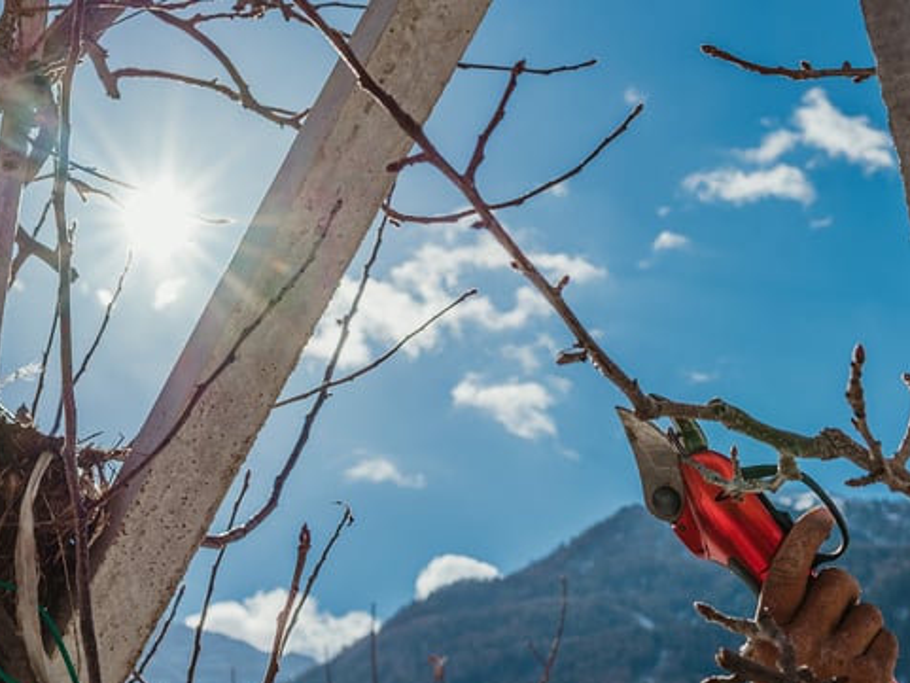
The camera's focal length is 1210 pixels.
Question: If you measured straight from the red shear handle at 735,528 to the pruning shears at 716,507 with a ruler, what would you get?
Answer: ~1.8 centimetres

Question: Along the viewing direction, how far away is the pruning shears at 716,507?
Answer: Roughly 76.2 centimetres from the viewpoint.

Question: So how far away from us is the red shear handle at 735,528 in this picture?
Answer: Around 76.4 centimetres.

